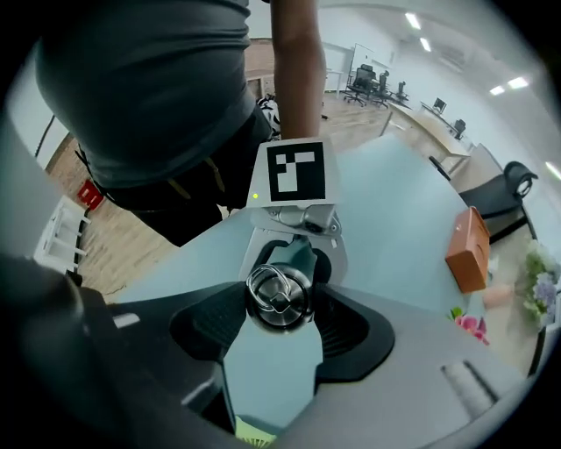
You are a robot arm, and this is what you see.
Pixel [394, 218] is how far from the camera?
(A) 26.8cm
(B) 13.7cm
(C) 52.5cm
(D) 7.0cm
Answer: A
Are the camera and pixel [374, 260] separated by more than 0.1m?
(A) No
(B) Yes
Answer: B
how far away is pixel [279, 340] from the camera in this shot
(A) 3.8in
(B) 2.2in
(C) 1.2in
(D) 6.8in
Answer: D
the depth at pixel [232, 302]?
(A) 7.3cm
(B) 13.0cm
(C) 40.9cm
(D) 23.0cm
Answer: A
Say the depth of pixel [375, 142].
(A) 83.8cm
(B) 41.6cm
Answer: B
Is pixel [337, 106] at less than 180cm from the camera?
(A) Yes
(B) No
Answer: B
